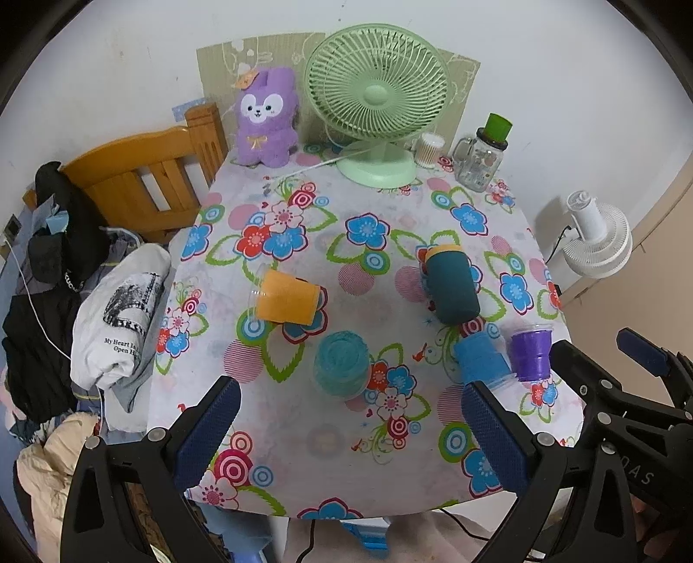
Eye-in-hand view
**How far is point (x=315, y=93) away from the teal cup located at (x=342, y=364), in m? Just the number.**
0.392

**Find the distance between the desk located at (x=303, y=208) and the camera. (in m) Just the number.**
0.456

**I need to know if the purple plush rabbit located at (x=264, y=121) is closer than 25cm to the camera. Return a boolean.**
False

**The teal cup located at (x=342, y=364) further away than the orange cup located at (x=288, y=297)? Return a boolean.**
False

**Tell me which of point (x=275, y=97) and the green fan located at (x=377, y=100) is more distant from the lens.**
point (x=275, y=97)

